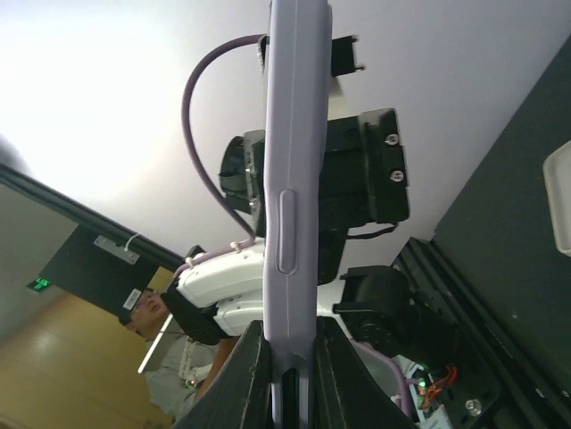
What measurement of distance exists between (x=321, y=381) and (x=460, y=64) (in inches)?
27.51

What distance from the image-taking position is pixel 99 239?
0.88 meters

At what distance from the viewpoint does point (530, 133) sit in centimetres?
49.7

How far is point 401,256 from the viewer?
0.70 meters

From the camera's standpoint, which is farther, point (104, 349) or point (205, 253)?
point (104, 349)

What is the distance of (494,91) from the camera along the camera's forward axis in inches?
24.39

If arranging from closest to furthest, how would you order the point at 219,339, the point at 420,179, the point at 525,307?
the point at 525,307 → the point at 219,339 → the point at 420,179

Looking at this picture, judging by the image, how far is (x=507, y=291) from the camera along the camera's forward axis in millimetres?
391

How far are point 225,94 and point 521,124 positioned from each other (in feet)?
1.59

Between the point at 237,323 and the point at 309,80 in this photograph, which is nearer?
the point at 309,80

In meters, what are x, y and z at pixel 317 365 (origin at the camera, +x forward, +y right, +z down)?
(0.075, 0.008, 0.032)

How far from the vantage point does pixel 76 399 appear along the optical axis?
3.03m

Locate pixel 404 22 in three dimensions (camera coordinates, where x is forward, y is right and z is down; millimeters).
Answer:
(607, 215, -338)

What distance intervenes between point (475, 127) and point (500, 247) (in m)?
0.30

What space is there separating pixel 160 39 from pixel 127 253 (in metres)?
0.54

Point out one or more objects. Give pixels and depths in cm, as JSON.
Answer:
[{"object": "phone case", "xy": [297, 179], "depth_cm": 7.4}]

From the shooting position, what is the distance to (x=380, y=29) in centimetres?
61.4

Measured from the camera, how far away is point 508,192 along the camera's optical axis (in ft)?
1.57
